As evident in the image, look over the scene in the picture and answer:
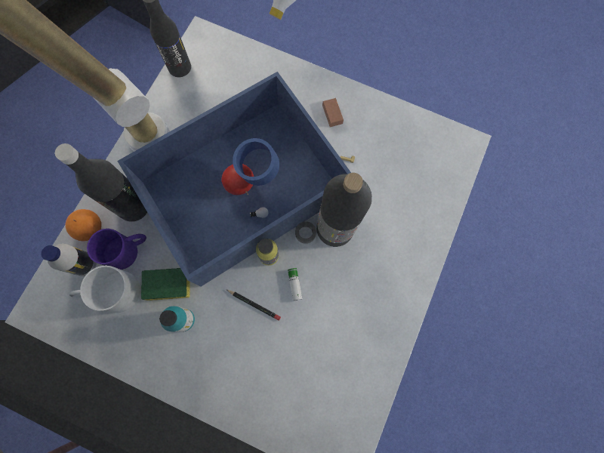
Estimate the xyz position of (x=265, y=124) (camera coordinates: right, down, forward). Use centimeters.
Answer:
(-9.1, -25.2, 102.8)

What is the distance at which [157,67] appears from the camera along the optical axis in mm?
1995

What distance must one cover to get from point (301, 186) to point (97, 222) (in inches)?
18.35

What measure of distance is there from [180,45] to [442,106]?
1391 mm

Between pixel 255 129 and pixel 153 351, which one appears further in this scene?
pixel 255 129

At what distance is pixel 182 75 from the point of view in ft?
3.47

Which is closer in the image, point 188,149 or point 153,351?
point 153,351

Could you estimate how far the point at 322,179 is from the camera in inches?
39.17

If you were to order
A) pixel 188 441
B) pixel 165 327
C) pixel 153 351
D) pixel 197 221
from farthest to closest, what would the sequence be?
pixel 197 221 > pixel 153 351 > pixel 165 327 > pixel 188 441

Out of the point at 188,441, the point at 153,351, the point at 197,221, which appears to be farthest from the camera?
the point at 197,221

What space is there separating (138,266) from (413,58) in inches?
66.80

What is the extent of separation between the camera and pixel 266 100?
3.265 feet

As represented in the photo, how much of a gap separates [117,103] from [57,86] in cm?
146.9

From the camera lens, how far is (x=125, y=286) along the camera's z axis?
0.85m

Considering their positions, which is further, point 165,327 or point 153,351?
point 153,351

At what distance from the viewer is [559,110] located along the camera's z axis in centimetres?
197.5

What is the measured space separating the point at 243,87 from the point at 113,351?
27.36 inches

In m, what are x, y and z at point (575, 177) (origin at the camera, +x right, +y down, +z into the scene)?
(1.250, -0.226, 1.892)

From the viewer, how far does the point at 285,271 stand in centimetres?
94.1

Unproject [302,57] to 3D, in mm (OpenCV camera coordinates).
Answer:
(2, -829, 2024)

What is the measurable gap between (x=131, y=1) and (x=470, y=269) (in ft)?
6.38

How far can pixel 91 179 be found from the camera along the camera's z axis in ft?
2.47

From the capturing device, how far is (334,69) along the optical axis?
6.595 ft
